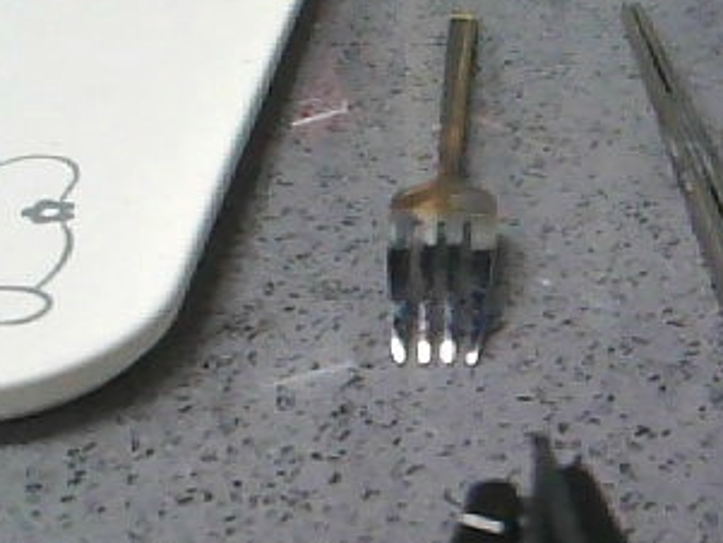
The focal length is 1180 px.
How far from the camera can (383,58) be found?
1.188ft

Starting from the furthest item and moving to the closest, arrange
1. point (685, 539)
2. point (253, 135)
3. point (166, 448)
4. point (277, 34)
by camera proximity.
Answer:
point (277, 34) > point (253, 135) > point (166, 448) > point (685, 539)

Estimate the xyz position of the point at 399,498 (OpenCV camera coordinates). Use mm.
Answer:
(7, 39, 205)

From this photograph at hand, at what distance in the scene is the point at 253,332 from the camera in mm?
246

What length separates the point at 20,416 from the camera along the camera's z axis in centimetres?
22.8

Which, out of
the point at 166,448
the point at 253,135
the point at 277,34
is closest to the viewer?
the point at 166,448

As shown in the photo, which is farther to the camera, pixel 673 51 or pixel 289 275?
pixel 673 51

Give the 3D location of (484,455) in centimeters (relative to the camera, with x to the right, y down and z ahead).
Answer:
(2.2, 3.3, 21.2)

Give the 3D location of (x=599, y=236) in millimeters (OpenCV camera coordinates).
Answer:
(56, -8, 273)

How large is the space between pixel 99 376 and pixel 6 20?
19.9 centimetres

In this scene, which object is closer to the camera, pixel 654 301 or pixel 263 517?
pixel 263 517

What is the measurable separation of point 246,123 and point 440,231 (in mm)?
65

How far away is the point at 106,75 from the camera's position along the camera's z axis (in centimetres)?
35.1

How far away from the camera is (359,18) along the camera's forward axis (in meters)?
0.390

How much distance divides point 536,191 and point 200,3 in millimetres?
157

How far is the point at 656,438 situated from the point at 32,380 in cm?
11.1

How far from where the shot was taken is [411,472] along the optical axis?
210 mm

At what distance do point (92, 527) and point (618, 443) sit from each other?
0.300 feet

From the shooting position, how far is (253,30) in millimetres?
376

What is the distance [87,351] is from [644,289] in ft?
0.380

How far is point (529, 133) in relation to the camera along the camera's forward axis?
1.044ft

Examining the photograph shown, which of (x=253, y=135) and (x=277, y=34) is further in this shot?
(x=277, y=34)

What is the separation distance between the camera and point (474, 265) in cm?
25.5
